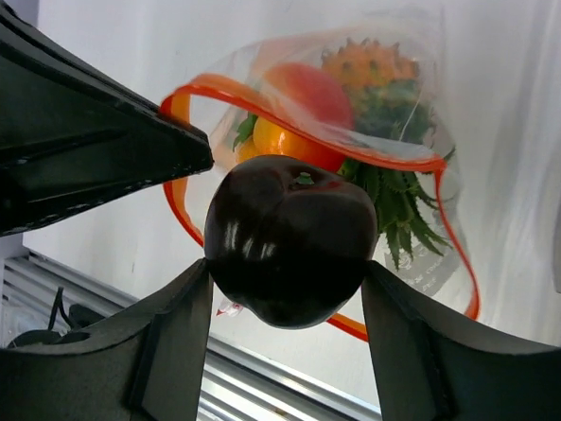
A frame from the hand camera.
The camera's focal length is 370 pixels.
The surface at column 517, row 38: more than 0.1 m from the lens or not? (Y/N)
Y
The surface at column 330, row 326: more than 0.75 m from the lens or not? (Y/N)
N
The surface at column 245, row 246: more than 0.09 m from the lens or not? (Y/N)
Y
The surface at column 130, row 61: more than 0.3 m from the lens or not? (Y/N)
Y
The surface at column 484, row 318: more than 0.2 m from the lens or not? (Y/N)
Y
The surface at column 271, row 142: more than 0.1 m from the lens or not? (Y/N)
Y
